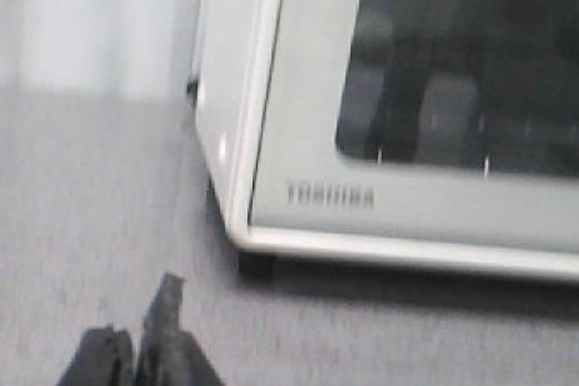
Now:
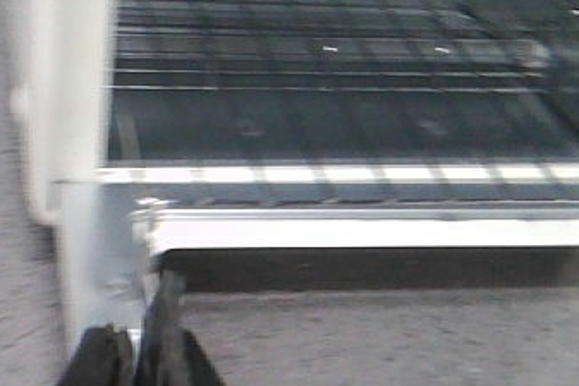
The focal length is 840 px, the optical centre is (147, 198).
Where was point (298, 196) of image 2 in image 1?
[470, 236]
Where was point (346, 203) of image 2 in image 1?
[516, 244]
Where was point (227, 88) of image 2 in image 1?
hidden
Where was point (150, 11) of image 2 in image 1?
hidden
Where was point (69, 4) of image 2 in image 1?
[281, 43]
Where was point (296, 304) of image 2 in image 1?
[474, 339]
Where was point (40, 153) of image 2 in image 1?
[243, 182]
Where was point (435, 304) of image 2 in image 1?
out of view
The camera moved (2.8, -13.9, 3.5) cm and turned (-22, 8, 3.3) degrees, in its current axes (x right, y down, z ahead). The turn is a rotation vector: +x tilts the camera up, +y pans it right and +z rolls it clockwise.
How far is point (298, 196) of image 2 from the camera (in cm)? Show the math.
Match in image 1: (470, 236)
Lens distortion: small
Corrected for the turn = (470, 236) rotated by (22, -8, -3.3) degrees = (348, -109)
Disparity in y = -109 - 196 = -305 px
Pixels from centre = -109 - 198 = -307 px
Depth = (focal length * move down - pixels from centre * move ahead) / disparity = (840 * (-13.9) - (-307) * 3.5) / (-305) = (-11676 - (-1074.5)) / (-305) = -10601.5 / (-305) = 34.8 cm
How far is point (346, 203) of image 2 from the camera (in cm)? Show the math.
Match in image 1: (516, 244)
Lens distortion: small
Corrected for the turn = (516, 244) rotated by (22, -8, -3.3) degrees = (392, -102)
Disparity in y = -102 - 203 = -305 px
Pixels from centre = -102 - 198 = -300 px
Depth = (focal length * move down - pixels from centre * move ahead) / disparity = (840 * (-13.9) - (-300) * 3.5) / (-305) = (-11676 - (-1050)) / (-305) = -10626 / (-305) = 34.8 cm
